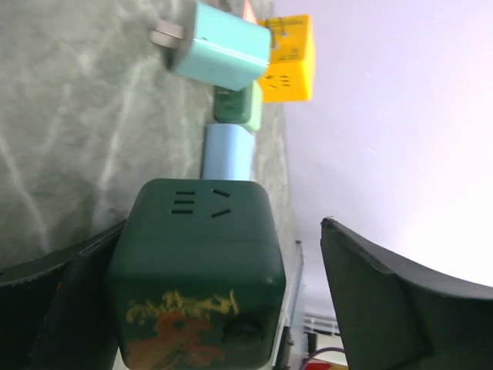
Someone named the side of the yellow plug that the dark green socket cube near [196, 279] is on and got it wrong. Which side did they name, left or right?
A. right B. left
A. right
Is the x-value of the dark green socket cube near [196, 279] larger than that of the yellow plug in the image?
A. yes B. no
B. no
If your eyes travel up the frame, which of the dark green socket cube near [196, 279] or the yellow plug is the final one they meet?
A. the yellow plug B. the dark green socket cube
A. the yellow plug
